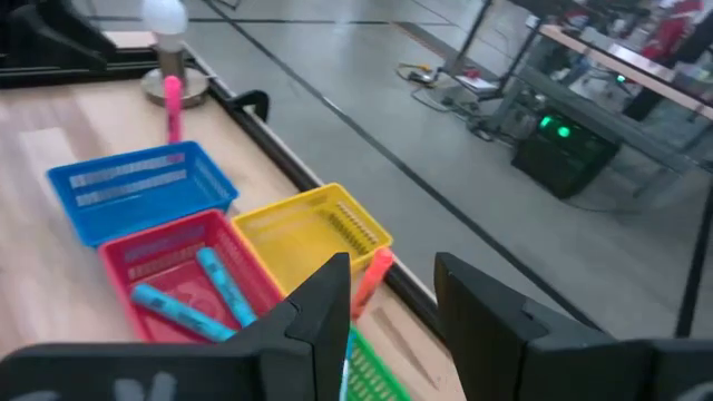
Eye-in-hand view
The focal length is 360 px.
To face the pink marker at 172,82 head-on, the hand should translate 0.23 m to the left and 0.04 m up.
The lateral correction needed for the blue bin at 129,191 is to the left.
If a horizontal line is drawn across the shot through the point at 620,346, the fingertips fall above it.
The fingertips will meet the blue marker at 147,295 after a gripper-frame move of 0.21 m to the left, 0.14 m down and 0.18 m forward.
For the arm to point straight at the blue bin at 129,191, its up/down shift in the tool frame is 0.08 m down.
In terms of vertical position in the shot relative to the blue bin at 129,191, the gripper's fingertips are further down.
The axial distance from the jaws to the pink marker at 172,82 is 0.35 m.
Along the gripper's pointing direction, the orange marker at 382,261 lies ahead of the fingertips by 0.19 m.
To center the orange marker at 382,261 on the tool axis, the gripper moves 0.01 m to the right and 0.11 m down.
